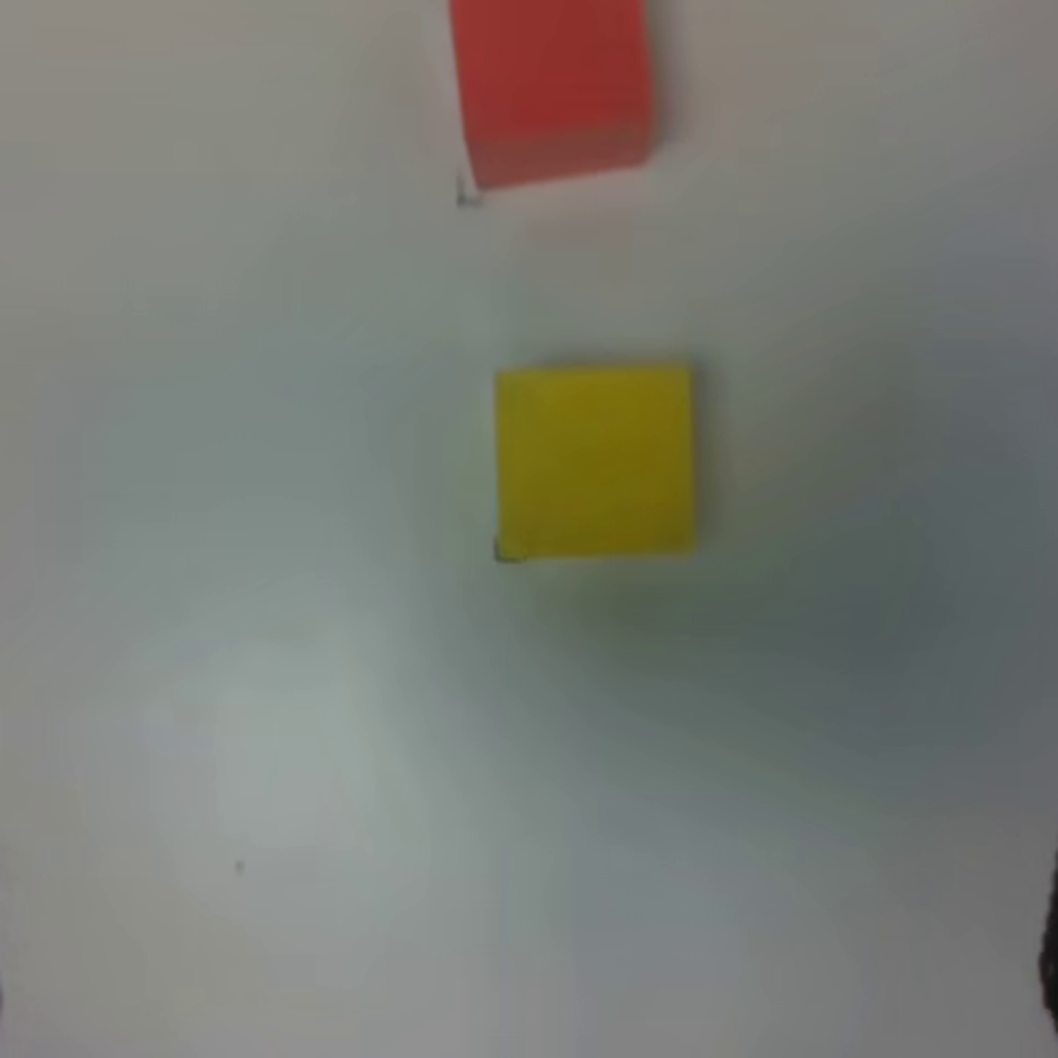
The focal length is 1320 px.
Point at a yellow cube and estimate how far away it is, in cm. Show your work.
Location: (598, 461)
Opposite edges: (494, 464), (694, 458)
Size in pixels = √((694 − 494)² + (464 − 458)²) = 200 px
Actual size ≈ 4.1 cm
Distance = focal length × actual size ÷ size in pixels = 1320 × 4.1 ÷ 200 = 27.1 cm
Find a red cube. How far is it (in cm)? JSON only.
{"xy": [552, 91], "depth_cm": 27.6}
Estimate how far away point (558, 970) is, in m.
0.31
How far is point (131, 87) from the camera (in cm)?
32.2
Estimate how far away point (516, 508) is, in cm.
27.5
